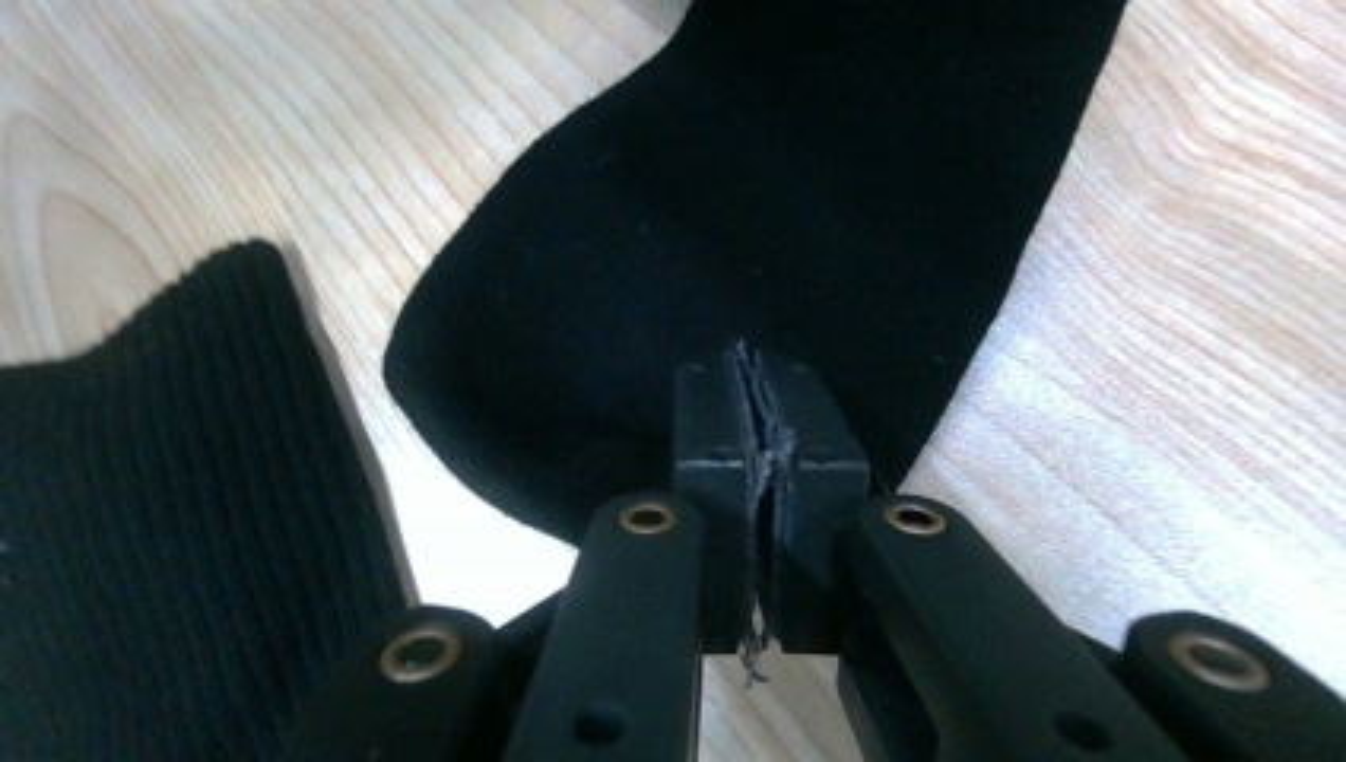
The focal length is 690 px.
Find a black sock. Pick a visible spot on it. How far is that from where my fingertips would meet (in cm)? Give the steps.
Where the fingertips would meet: at (725, 433), depth ≈ 11.2 cm
Black sock: at (788, 195), depth ≈ 11.0 cm
Forward = object depth - fingertip depth = 11.0 - 11.2 = -0.2 cm
Right of the fingertips ≈ 1.0 cm
Down from the fingertips ≈ -3.8 cm
Distance = √(forward² + right² + down²) = √((-0.2)² + 1.0² + (-3.8)²) = 3.9 cm
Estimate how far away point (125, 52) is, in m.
0.165
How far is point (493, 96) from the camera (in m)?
0.143
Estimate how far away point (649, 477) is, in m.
0.100
